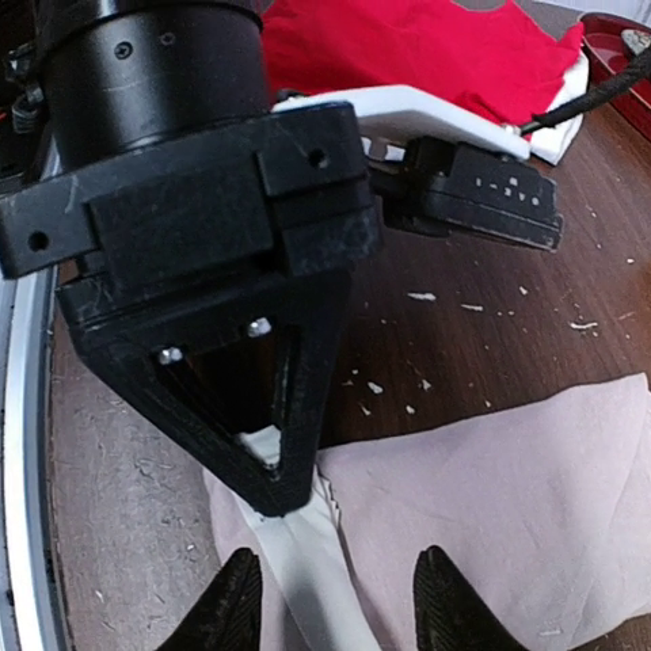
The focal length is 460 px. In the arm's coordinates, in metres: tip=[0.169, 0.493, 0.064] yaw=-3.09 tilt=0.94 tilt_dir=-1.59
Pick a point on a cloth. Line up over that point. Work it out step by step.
Cloth: pixel (567, 502)
Where the gripper would land: (326, 568)
Offset right in the picture ≈ 0.091 m
Offset up in the picture ≈ 0.015 m
Picture right, in the arm's axes = (cos(yaw), sin(yaw)) = (cos(-3.09), sin(-3.09)) = (-0.999, -0.052)
Picture up, in the arm's axes = (-sin(yaw), cos(yaw)) = (0.052, -0.999)
Move = offset right × picture right + offset up × picture up = 0.091 × (-0.999, -0.052) + 0.015 × (0.052, -0.999) = (-0.090, -0.020) m
Goal = tip + move = (0.169, 0.493) + (-0.090, -0.020) = (0.079, 0.473) m
Distance to move = √((-0.090)² + (-0.020)²) = 0.092 m
Lined up to begin with (within 0.02 m)? 0.092 ≥ 0.02, so no
